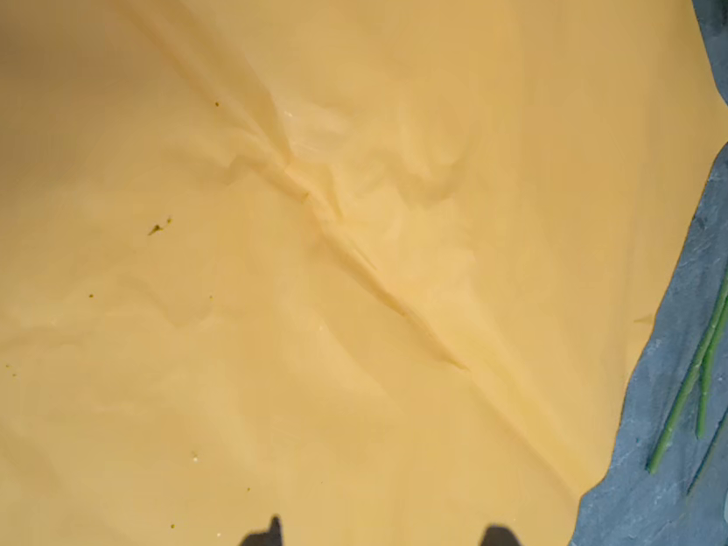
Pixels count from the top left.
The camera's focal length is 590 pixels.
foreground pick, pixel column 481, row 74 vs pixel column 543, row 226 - Pixel column 481, row 74.
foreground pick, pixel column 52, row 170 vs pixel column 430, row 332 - Pixel column 52, row 170.
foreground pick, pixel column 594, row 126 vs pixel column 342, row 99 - Pixel column 342, row 99.
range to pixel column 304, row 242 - 0.199 metres.
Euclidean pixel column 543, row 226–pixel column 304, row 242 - 0.139 metres.
